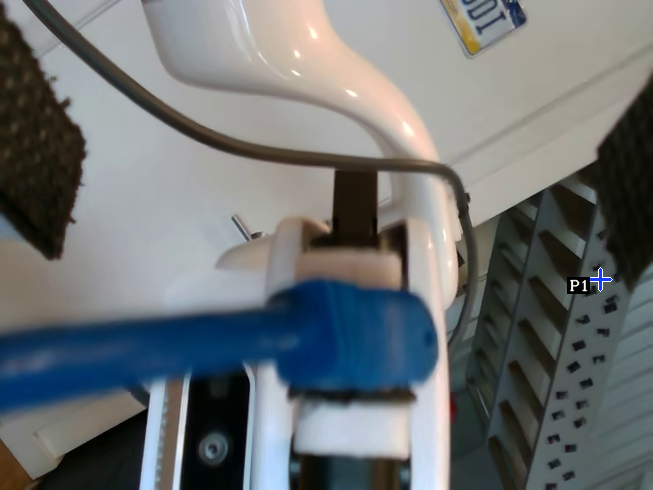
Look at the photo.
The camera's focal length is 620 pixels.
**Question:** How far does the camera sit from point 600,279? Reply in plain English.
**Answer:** Approximately 3.26 m.

